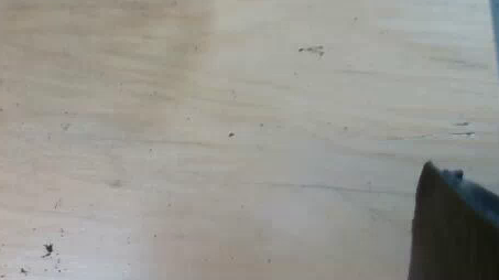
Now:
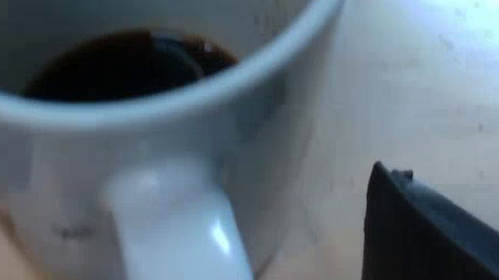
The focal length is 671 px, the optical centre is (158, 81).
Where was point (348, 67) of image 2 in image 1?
out of view
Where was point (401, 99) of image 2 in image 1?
out of view
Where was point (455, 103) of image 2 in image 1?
out of view
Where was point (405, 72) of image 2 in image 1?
out of view
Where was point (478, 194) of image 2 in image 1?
out of view
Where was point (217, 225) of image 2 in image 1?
out of view
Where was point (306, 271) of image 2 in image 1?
out of view
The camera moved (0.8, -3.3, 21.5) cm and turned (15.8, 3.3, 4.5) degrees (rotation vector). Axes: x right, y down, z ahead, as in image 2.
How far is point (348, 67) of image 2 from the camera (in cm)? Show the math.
Same point in image 1: out of view, so can't triangulate
Depth ≈ 20.6 cm
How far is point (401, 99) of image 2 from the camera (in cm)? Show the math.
Same point in image 1: out of view, so can't triangulate
Depth ≈ 19.9 cm
